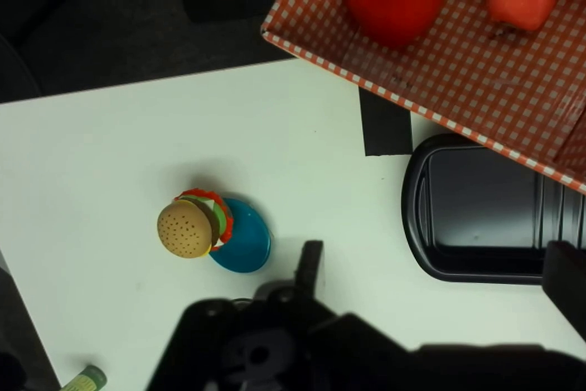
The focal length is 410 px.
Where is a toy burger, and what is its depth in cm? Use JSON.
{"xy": [196, 218], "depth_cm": 43.5}
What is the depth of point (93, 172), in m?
0.531
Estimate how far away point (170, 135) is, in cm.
48.2
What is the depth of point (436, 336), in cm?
48.2
